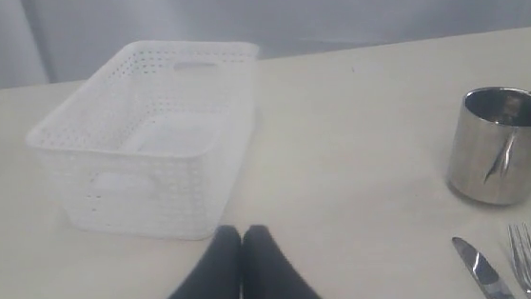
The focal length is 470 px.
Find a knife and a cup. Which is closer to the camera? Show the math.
Knife: at (495, 289), depth ≈ 31.8 cm
Cup: at (501, 140), depth ≈ 35.6 cm
Depths: 31.8 < 35.6
Closer to the camera: knife
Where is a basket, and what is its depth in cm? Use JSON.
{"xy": [158, 159], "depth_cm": 33.4}
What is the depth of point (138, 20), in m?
0.76
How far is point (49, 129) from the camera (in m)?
0.38
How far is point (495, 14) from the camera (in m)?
0.80
